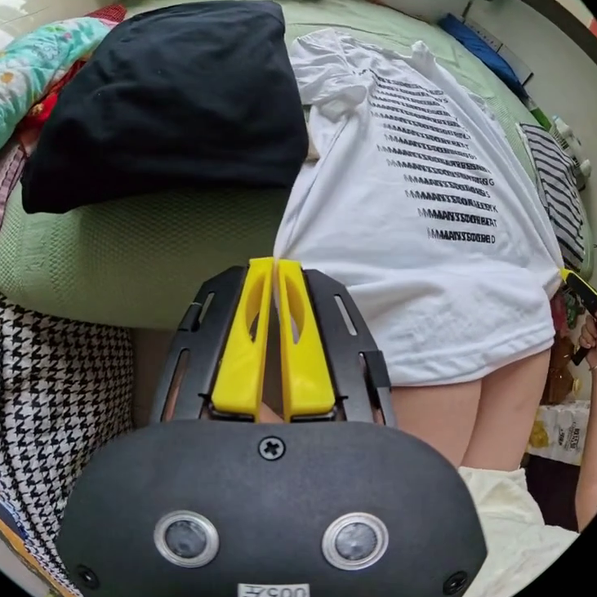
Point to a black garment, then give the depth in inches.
(167, 97), 6 inches
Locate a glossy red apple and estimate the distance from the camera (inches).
The camera can't see the glossy red apple from here.
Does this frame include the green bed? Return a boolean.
True
